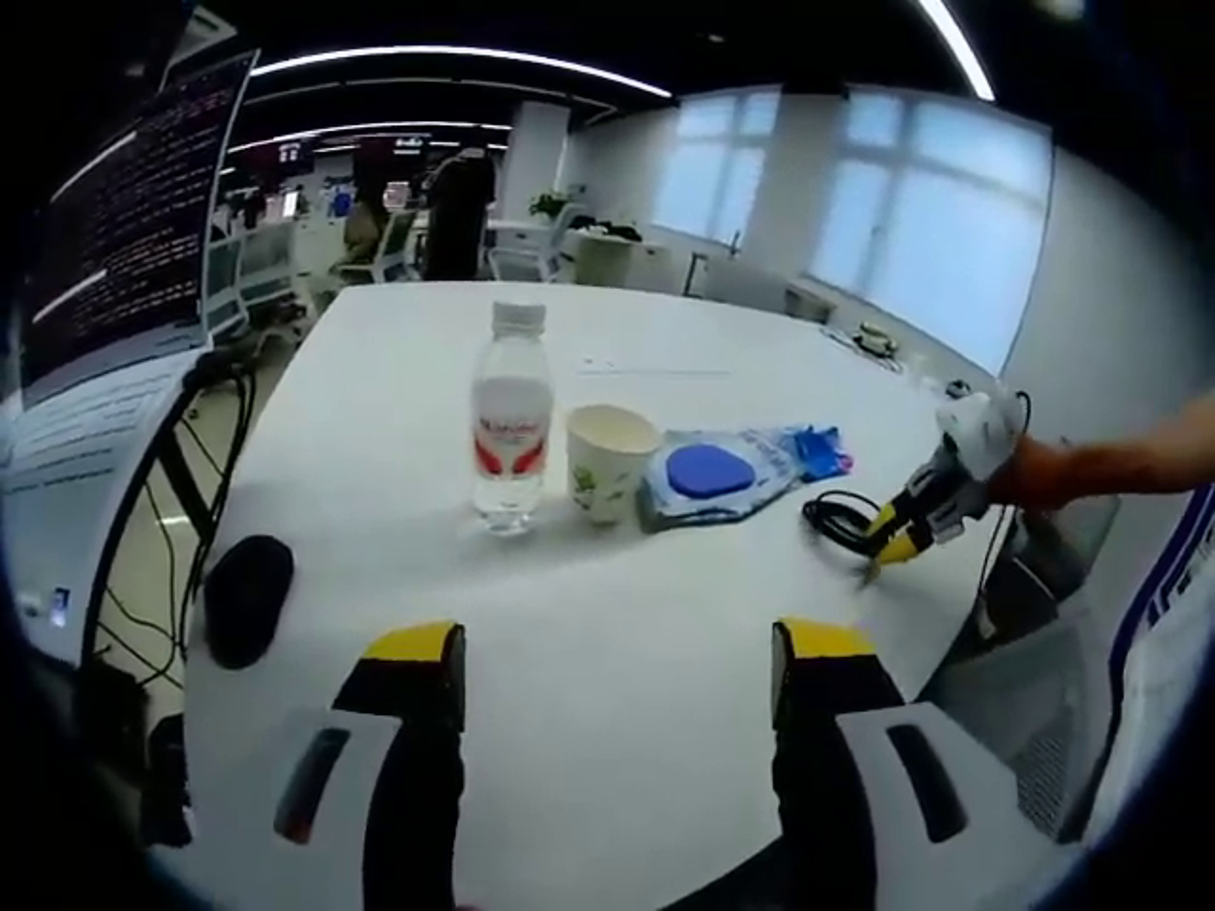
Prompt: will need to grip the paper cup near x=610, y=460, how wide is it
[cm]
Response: Roughly 5.8cm.

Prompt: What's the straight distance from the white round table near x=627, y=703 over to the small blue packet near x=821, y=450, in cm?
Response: That's roughly 43.0cm.

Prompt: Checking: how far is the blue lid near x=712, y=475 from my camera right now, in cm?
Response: That's 40.1cm.

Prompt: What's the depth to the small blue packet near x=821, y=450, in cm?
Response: I'd say 50.1cm.

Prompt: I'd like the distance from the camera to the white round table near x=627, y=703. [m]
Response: Looks like 0.203m.

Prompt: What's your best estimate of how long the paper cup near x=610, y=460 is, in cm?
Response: That's around 8.6cm.

